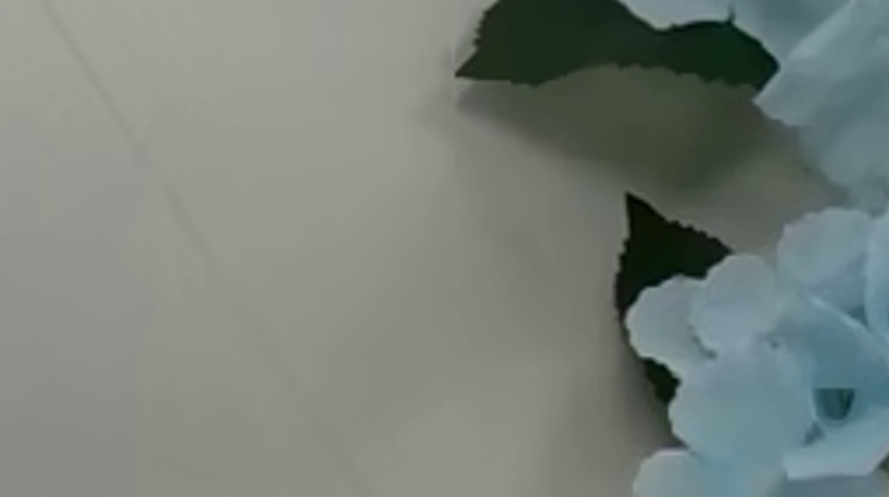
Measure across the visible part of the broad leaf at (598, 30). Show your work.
Physical size ≈ 6.5 cm
Opposite edges: (479, 17), (764, 49)
Size in pixels = √((764 − 479)² + (49 − 17)²) = 287 px
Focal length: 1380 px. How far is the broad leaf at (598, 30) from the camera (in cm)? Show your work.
Depth = focal length × physical size / size in pixels = 1380 × 6.5 / 287 = 31.3 cm
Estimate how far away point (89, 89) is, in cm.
25.9
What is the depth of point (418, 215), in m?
0.29
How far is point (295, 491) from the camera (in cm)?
25.7
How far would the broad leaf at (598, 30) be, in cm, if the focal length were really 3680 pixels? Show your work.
Depth = focal length × physical size / size in pixels = 3680 × 6.5 / 287 = 83.3 cm
